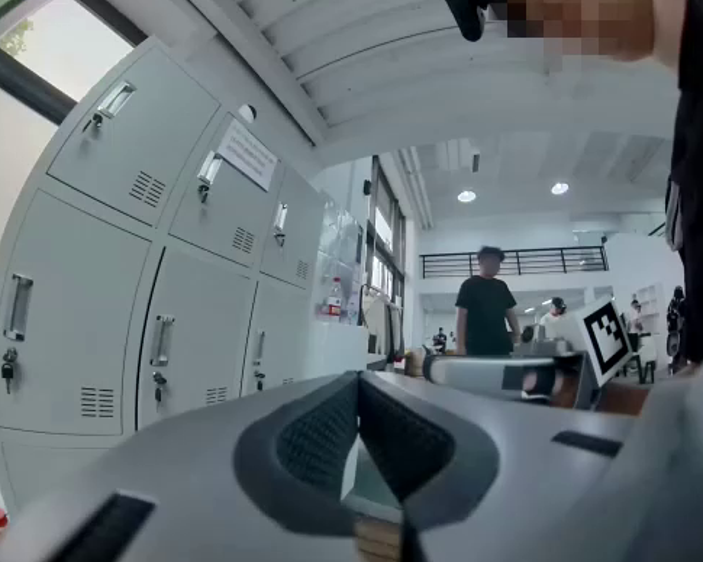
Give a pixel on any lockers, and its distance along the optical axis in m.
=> (164, 325), 0.39m
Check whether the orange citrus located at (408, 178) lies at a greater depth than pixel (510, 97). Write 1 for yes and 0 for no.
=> I don't see the orange citrus anywhere in the frame.
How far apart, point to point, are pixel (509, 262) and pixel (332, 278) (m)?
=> 5.48m
